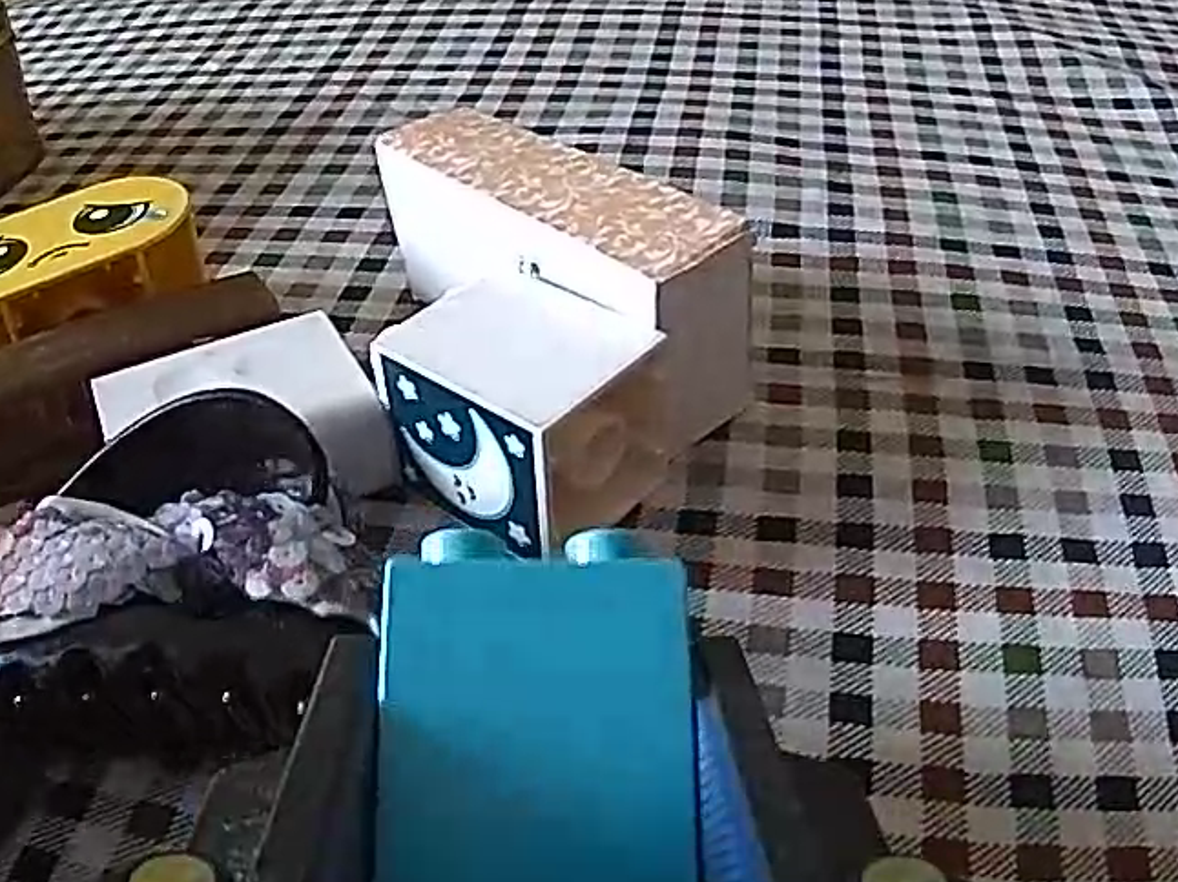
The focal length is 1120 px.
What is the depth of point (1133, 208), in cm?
26.1
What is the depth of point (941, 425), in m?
0.200
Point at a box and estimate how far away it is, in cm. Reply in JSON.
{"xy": [487, 199], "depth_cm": 19.9}
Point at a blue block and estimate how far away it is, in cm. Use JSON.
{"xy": [537, 691], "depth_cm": 10.5}
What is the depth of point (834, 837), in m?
0.084
